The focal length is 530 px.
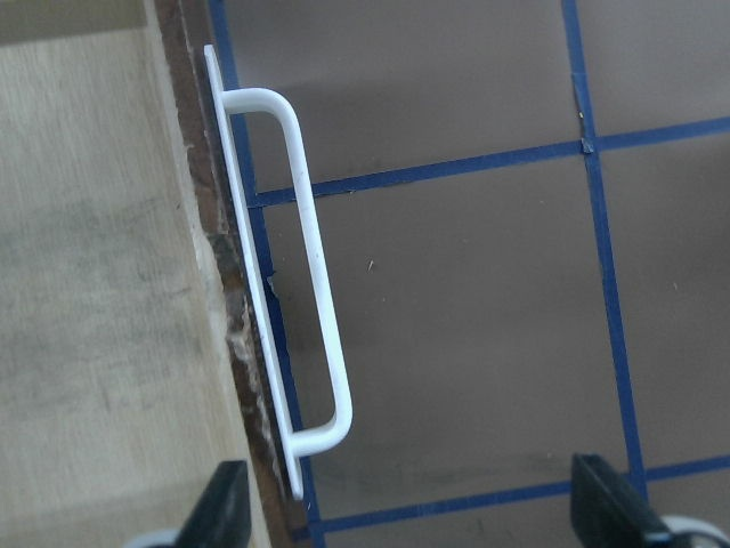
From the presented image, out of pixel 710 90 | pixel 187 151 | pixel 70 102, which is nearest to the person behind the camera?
pixel 187 151

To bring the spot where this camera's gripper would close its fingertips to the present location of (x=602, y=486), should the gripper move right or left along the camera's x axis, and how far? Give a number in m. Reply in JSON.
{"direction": "right", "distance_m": 0.045}

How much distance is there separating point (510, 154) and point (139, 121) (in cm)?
24.2

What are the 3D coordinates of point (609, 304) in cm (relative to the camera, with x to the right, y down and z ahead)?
(17.0, 2.4, 37.6)

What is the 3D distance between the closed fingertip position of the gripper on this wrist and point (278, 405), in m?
0.086

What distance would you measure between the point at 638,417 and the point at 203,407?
30.2 centimetres

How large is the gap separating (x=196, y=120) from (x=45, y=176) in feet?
0.579

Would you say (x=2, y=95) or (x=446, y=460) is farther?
(x=446, y=460)

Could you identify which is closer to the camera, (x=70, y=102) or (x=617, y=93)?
(x=70, y=102)

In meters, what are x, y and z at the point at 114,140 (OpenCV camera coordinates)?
(-0.155, -0.078, 0.317)

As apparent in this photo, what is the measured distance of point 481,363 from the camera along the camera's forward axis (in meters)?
0.379

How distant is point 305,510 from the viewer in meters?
0.387

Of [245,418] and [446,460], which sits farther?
[446,460]

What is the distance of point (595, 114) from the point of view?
0.367 metres

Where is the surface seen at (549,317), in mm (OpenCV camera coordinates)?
(127, 34, 376)

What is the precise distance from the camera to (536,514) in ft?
1.265

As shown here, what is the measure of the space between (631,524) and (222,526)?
0.293ft

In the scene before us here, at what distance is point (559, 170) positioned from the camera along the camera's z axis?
37.0cm

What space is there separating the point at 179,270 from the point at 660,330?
331 millimetres

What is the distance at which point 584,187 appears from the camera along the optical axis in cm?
37.0

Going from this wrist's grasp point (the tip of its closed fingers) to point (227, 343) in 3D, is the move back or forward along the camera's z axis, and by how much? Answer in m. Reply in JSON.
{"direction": "forward", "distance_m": 0.050}

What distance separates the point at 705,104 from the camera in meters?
0.367

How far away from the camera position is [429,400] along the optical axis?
0.381m

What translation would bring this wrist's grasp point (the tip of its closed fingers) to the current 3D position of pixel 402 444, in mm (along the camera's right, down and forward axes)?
(11, 67, 224)

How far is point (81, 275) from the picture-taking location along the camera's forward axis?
0.322 metres

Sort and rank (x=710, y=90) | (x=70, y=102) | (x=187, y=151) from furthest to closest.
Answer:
(x=710, y=90), (x=70, y=102), (x=187, y=151)

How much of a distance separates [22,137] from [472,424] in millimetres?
350
